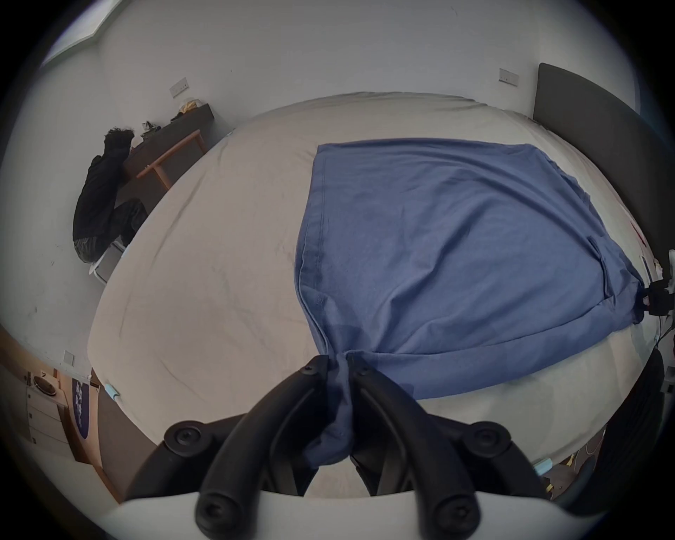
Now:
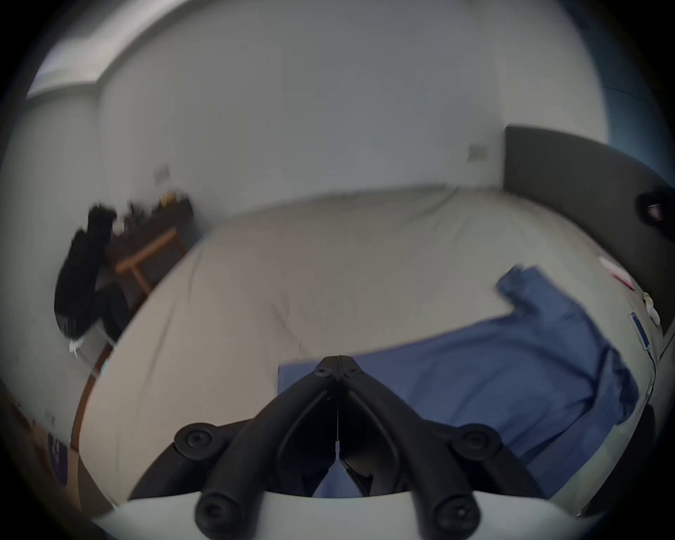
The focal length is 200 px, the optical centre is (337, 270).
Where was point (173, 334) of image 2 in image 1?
[202, 188]
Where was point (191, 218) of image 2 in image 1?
[212, 122]
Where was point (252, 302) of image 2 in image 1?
[285, 149]
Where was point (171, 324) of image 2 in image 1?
[200, 183]
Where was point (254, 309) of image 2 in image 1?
[287, 151]
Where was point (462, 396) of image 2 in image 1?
[486, 203]
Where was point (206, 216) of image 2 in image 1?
[227, 119]
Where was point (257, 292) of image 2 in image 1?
[289, 143]
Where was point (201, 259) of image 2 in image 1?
[228, 142]
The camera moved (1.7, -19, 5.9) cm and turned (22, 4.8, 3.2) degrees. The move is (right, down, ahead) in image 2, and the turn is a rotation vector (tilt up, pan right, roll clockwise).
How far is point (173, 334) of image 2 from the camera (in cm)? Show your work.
In image 1: (202, 188)
Lens distortion: too large to triangulate
Estimated depth ≈ 37.2 cm
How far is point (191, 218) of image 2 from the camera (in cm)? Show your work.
In image 1: (212, 122)
Lens distortion: too large to triangulate
Estimated depth ≈ 116.8 cm
